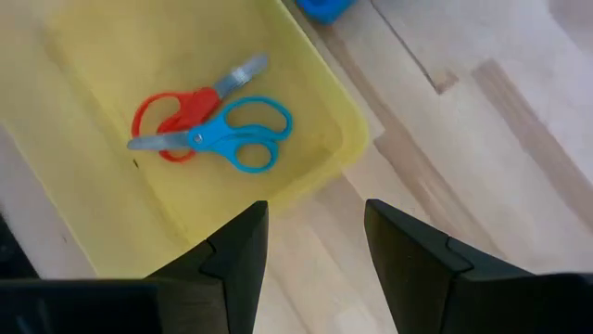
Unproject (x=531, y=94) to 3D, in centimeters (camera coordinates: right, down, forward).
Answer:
(16.5, -5.0, 20.6)

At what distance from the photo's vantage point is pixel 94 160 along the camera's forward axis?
255 mm

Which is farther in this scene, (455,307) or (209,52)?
(209,52)

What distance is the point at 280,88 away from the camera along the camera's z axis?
0.232 metres

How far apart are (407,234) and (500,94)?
0.608ft

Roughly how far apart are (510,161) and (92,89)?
1.101 feet

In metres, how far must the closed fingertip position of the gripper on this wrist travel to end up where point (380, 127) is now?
0.134

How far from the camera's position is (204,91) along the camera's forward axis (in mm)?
229

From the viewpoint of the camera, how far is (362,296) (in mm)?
231

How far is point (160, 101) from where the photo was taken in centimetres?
24.7

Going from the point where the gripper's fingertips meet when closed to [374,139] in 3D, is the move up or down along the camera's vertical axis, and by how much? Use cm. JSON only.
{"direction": "up", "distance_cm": 3.8}

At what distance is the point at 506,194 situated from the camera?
21.2 centimetres

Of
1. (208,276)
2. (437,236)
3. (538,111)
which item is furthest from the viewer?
(538,111)

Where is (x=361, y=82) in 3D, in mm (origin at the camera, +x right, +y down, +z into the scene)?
(50, -62, 223)

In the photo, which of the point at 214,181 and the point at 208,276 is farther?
the point at 214,181

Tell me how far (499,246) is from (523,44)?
143 mm

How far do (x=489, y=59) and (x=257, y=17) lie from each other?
17.3 centimetres

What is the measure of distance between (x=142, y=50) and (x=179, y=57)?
0.034 metres

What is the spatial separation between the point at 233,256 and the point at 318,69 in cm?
18.8

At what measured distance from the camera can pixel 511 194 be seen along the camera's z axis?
21.2 cm

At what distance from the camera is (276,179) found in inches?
9.27

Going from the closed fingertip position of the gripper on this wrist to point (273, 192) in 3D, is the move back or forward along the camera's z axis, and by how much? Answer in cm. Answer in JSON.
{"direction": "forward", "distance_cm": 12.7}

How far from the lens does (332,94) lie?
226mm

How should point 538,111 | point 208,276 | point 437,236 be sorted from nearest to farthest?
point 208,276, point 437,236, point 538,111

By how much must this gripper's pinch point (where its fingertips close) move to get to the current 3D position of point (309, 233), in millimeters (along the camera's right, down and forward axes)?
(1, 34, 125)

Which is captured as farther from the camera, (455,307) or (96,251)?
(96,251)

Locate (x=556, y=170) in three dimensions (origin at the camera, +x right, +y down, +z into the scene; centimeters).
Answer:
(18.2, 0.3, 20.6)
